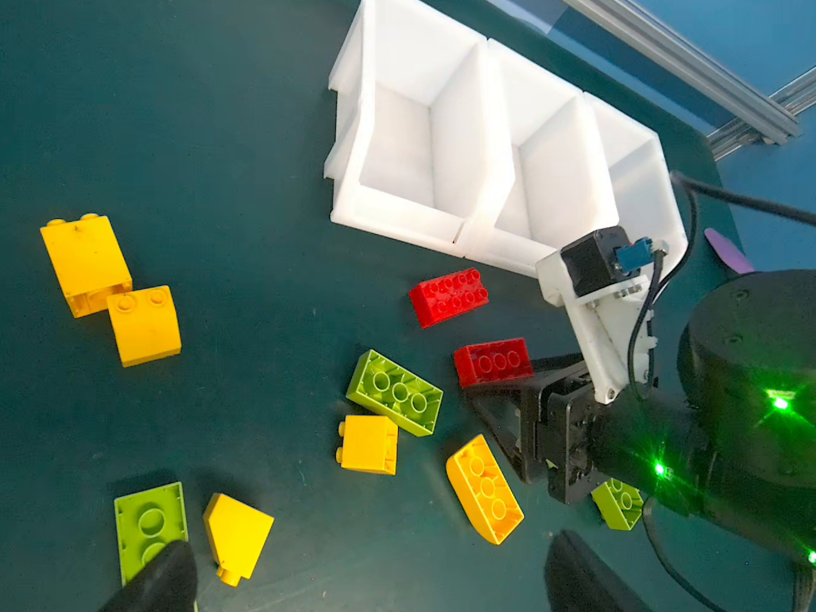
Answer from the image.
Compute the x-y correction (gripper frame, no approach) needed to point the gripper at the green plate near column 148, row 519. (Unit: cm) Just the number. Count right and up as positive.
-11.2, -10.0
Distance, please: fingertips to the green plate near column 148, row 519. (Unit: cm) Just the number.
17.5
